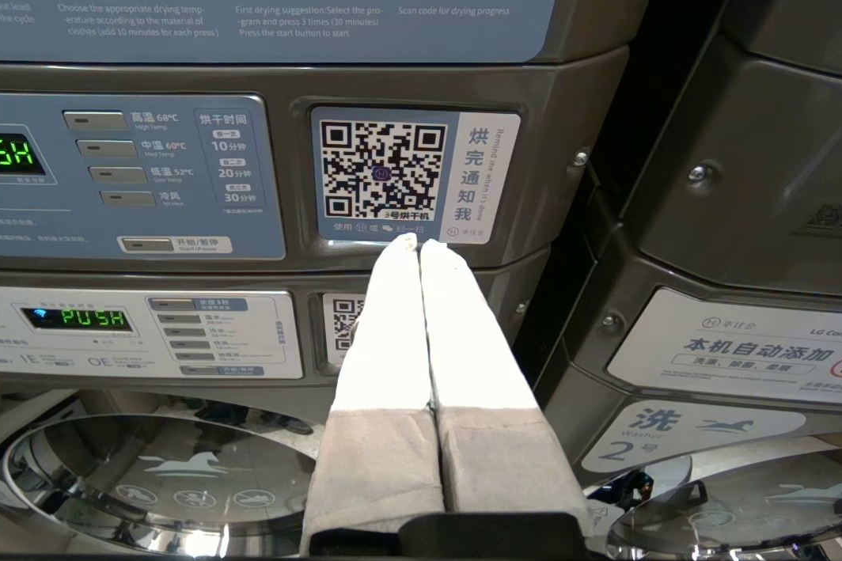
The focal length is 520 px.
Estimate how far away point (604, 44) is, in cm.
22.9
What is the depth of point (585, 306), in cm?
40.8
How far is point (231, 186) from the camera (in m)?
0.264
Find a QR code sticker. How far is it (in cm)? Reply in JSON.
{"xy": [382, 157], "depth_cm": 25.8}
